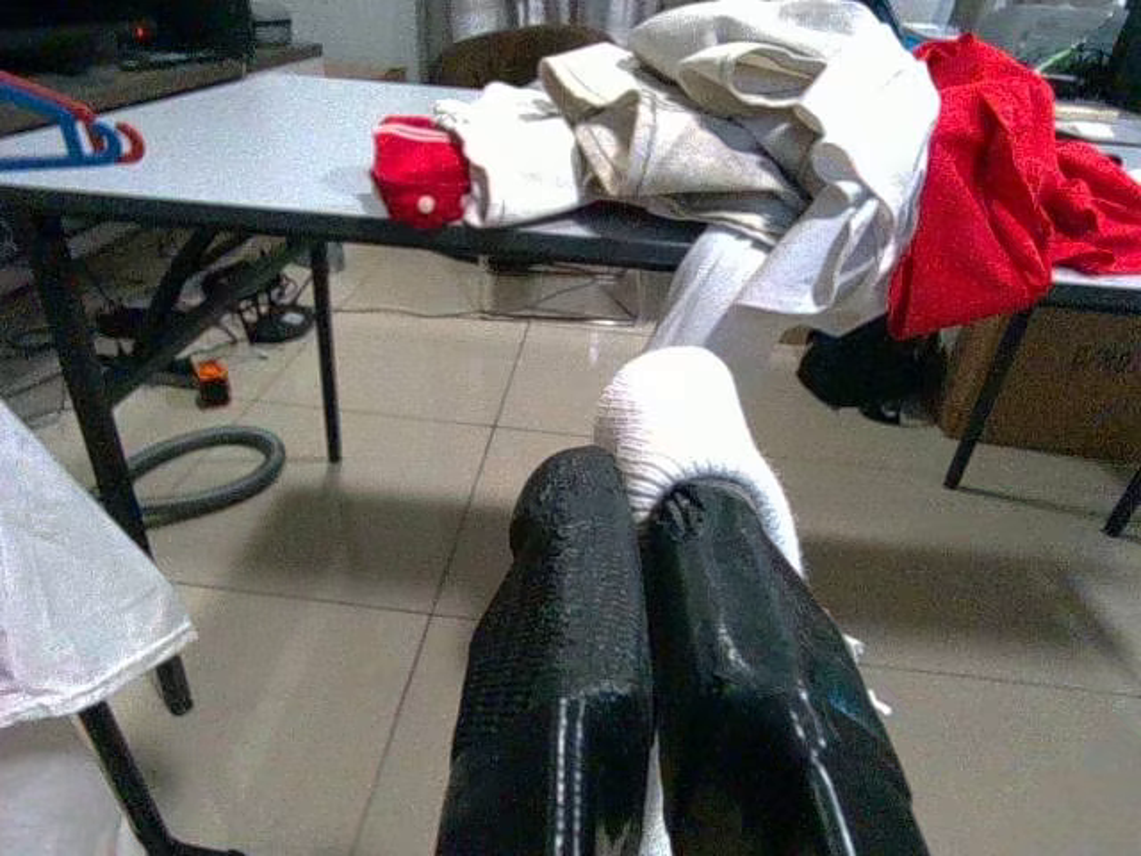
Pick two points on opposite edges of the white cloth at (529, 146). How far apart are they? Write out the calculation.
Real span ≈ 7.9 cm
Opposite edges: (470, 163), (573, 135)
Span in pixels = √((573 − 470)² + (163 − 135)²) = 107 px
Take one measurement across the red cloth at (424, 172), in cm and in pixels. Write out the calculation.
Real span ≈ 6.6 cm
Opposite edges: (371, 172), (467, 172)
Span in pixels = 467 − 371 = 96 px
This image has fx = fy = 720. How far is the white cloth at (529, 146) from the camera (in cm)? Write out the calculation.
Depth = focal length × real span ÷ span in pixels = 720 × 7.9 ÷ 107 = 53.2 cm
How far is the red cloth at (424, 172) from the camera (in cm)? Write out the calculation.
Depth = focal length × real span ÷ span in pixels = 720 × 6.6 ÷ 96 = 49.5 cm
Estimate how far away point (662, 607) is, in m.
0.070
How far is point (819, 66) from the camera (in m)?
0.452
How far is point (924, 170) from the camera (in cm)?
48.2
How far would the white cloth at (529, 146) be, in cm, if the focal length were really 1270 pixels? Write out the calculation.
Depth = focal length × real span ÷ span in pixels = 1270 × 7.9 ÷ 107 = 93.8 cm
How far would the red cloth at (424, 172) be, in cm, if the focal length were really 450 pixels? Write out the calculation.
Depth = focal length × real span ÷ span in pixels = 450 × 6.6 ÷ 96 = 30.9 cm
